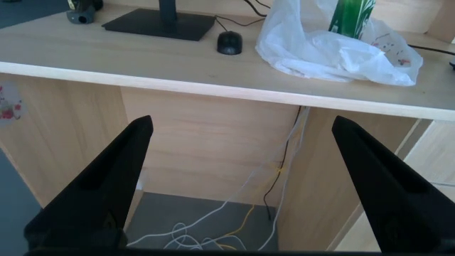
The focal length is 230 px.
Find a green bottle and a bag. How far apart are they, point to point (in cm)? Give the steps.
Green bottle: pixel (352, 11), depth ≈ 40.3 cm
Bag: pixel (310, 52), depth ≈ 36.8 cm
Offset in the image plane ≈ 12.2 cm
Depth offset = 40.3 − 36.8 = 3.5 cm
Total distance = √(offset in the image plane² + depth offset²) = √(12.2² + 3.5²) = 12.7 cm
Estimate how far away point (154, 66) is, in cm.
38.2
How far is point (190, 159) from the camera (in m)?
1.075
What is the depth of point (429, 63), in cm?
47.1
